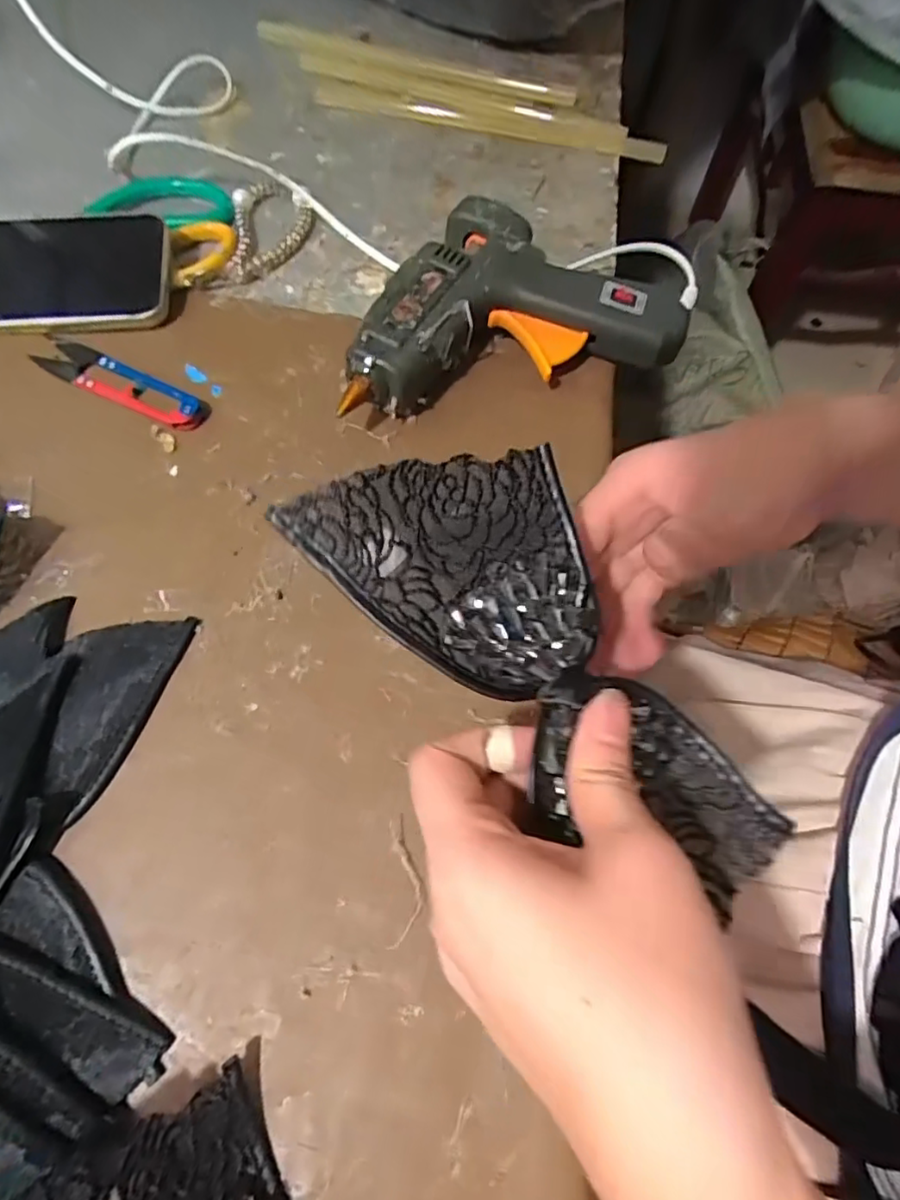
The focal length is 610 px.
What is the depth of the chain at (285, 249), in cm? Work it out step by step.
Opposite edges: (261, 183), (261, 279)
True size ≈ 6.5 cm
Size in pixels = 279 − 183 = 96 px
Depth = focal length × true size / size in pixels = 610 × 6.5 / 96 = 41.3 cm
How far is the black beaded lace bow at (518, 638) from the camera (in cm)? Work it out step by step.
Opposite edges: (341, 478), (728, 924)
True size ≈ 20.8 cm
Size in pixels = √((728 − 341)² + (924 − 478)²) = 590 px
Depth = focal length × true size / size in pixels = 610 × 20.8 / 590 = 21.5 cm
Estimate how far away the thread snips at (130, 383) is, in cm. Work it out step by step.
Opposite edges: (33, 355), (195, 428)
True size ≈ 10.4 cm
Size in pixels = √((195 − 33)² + (428 − 355)²) = 178 px
Depth = focal length × true size / size in pixels = 610 × 10.4 / 178 = 35.6 cm
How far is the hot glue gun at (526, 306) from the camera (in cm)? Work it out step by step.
Opposite edges: (345, 357), (697, 286)
True size ≈ 20.6 cm
Size in pixels = √((697 − 345)² + (357 − 286)²) = 359 px
Depth = focal length × true size / size in pixels = 610 × 20.6 / 359 = 35.0 cm
